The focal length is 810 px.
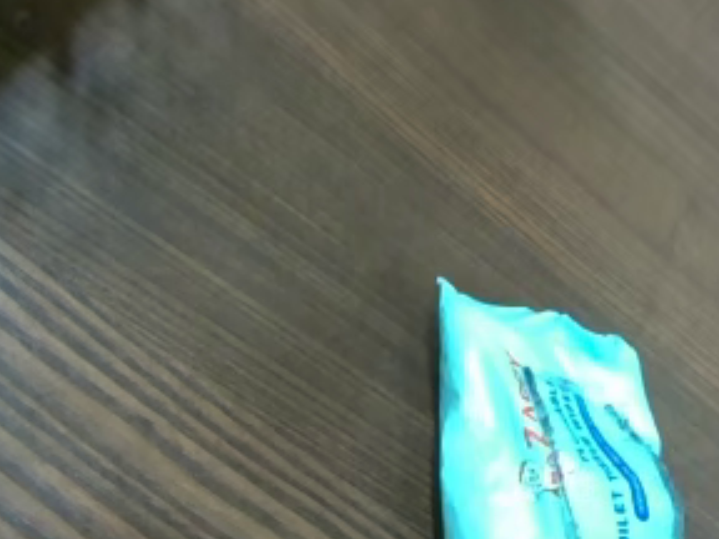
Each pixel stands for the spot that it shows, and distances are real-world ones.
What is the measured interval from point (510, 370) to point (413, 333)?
0.127 feet

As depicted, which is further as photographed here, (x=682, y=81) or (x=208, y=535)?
(x=682, y=81)

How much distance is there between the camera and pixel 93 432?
195mm

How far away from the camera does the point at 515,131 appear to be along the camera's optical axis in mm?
323

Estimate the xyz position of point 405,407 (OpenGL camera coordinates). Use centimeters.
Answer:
(1.4, -4.1, -23.9)

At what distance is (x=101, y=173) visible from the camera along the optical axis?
22.9 cm

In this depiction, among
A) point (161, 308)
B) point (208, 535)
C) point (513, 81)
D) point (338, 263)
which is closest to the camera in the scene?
point (208, 535)

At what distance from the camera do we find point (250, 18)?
283 millimetres

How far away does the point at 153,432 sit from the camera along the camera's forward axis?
202 millimetres

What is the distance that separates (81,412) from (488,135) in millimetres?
186

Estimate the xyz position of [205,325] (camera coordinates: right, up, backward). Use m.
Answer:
(-0.040, -0.015, -0.221)

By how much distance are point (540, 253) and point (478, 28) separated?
10.7cm

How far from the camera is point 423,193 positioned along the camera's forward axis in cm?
28.3

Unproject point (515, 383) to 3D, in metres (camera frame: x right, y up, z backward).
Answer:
(0.044, -0.032, -0.222)

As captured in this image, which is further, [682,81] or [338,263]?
[682,81]

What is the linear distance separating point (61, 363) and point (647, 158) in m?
0.269

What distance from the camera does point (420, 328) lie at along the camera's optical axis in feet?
0.838

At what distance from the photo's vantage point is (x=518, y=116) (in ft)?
1.081

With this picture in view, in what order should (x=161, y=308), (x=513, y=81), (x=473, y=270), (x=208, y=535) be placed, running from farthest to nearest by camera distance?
(x=513, y=81)
(x=473, y=270)
(x=161, y=308)
(x=208, y=535)

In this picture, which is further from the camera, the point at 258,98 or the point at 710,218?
the point at 710,218

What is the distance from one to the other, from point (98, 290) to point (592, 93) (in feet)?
0.803

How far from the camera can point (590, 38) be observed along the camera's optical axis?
38.4 centimetres

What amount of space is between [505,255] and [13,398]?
6.57 inches
